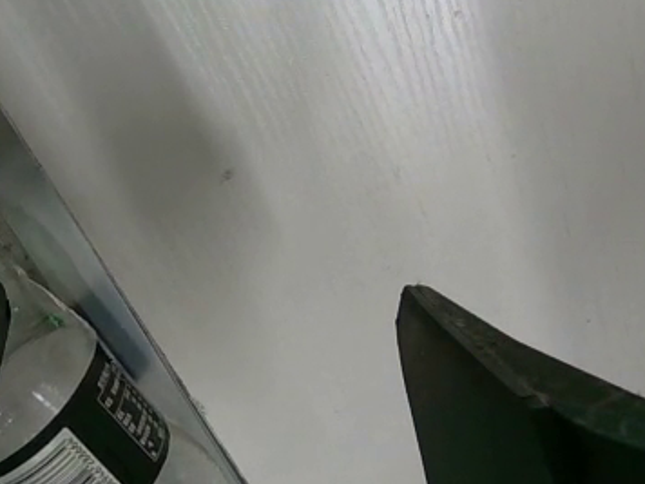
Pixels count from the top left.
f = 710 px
How far off is the dark label seen at (49,448) from point (58,426)? I need it in cm. Just the number. If something is missing from the image, reply "not visible".
0.6
Depth of point (192,472) from the viewer? I need it in cm. Just the number.
22.9
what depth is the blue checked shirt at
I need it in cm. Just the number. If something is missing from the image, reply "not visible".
not visible
